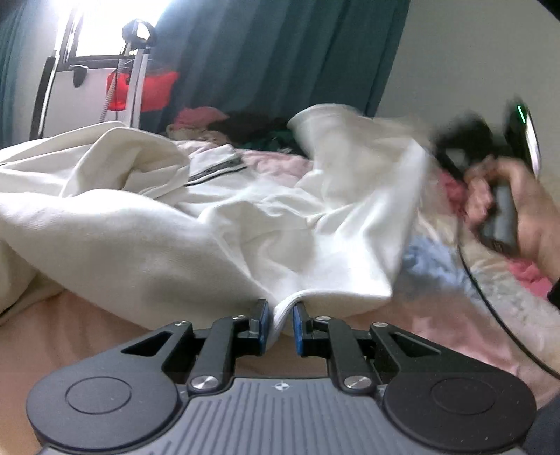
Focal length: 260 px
[request] Taking 0.7 m as the threshold, is pixel x=261, y=146 beyond it from the camera? (yes/no)
[reply] Yes
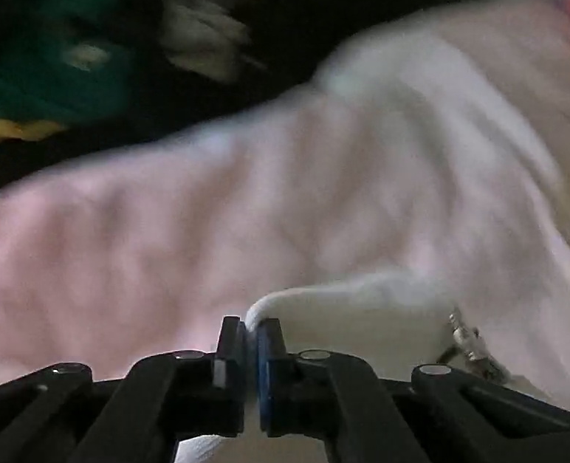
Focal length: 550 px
[request] Taking 0.1 m as the threshold, is pixel x=458, y=232 beyond it from the camera? (yes/no)
[reply] Yes
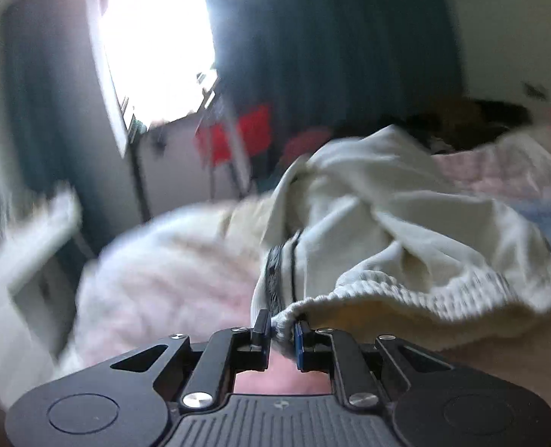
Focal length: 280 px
[request] Taking 0.2 m as the threshold, is pixel x=182, y=272 beyond it from the camera? (yes/no)
[reply] Yes
